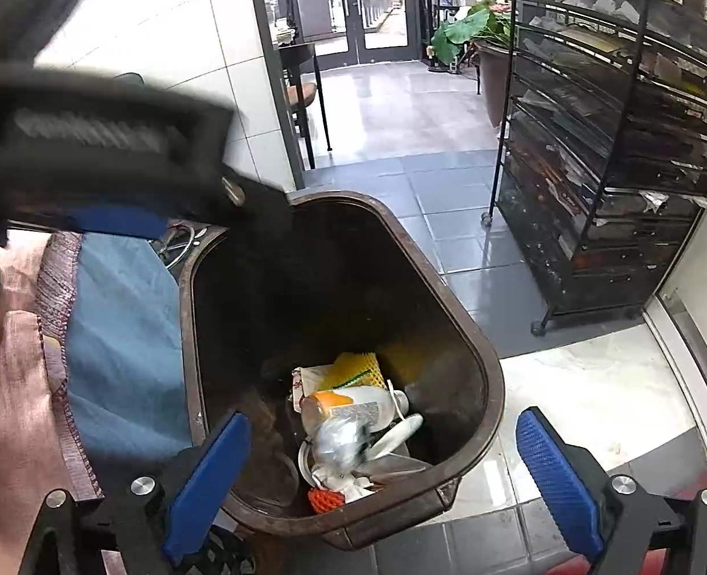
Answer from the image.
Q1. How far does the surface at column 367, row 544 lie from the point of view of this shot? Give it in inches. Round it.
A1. 6

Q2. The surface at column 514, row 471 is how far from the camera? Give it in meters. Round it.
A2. 0.59

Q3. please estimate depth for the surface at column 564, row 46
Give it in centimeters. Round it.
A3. 50

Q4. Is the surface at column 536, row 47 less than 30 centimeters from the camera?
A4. no

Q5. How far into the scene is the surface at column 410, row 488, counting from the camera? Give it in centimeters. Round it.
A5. 17

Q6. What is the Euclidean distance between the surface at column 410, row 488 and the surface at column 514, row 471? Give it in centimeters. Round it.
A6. 57

